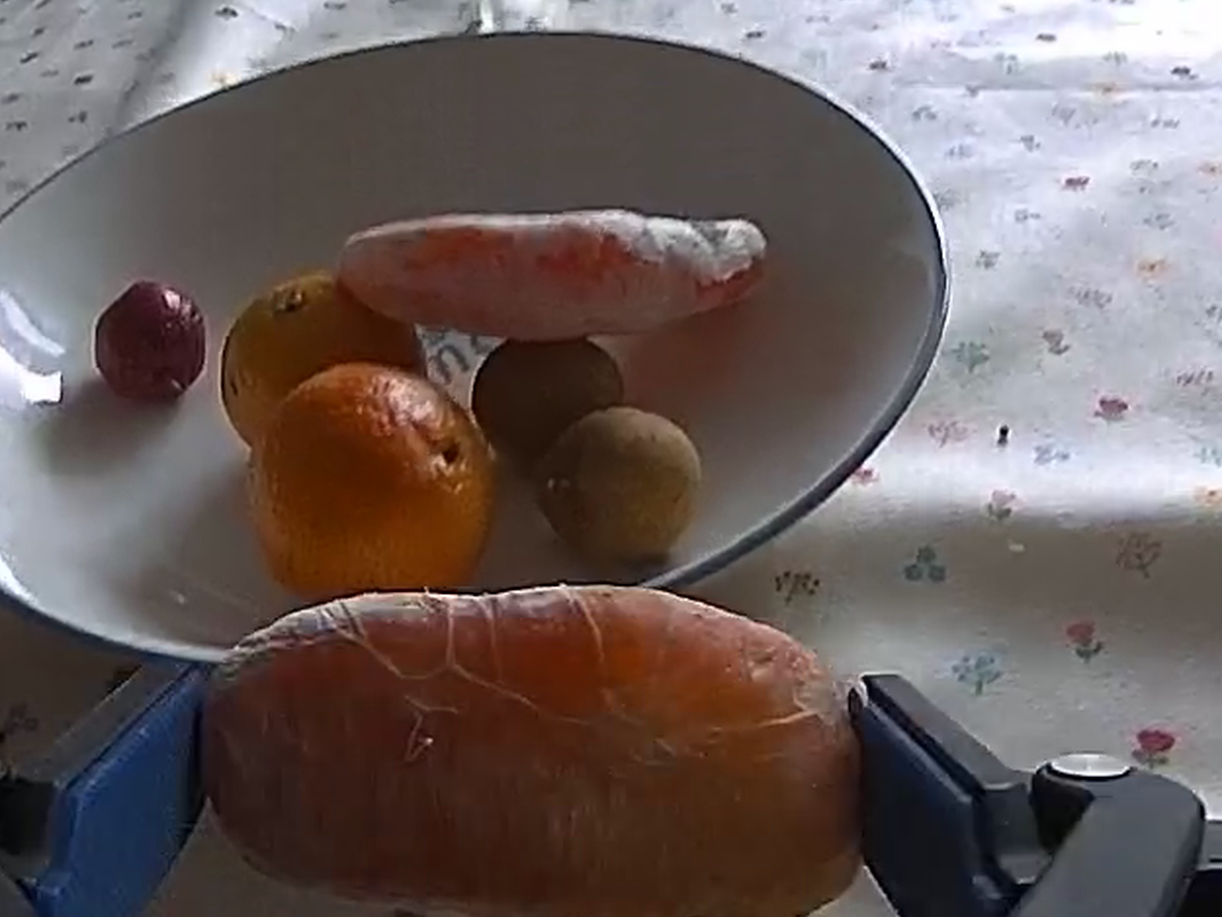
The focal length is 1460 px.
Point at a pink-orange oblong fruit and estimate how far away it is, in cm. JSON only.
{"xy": [554, 272], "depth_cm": 25.3}
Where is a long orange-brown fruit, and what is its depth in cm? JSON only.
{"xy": [540, 751], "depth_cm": 12.1}
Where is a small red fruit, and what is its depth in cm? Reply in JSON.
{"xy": [153, 341], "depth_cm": 29.7}
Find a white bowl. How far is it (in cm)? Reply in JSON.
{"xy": [22, 278], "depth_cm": 30.9}
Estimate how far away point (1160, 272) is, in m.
0.31
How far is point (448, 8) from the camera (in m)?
0.47
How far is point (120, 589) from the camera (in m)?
0.25
